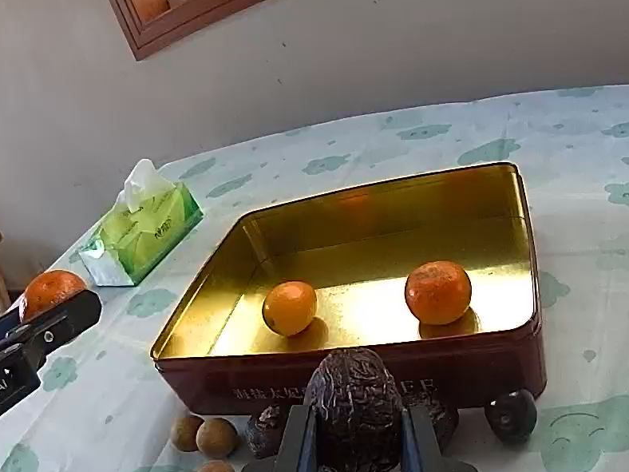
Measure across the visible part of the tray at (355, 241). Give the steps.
Actual span: about 25.9 cm
Edges: (160, 334), (537, 276)
Apparent span = sqrt((537 - 160)^2 + (334 - 276)^2) = 381 px
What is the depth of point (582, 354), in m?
0.251
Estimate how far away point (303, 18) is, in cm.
73.1
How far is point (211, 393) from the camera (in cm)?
29.5
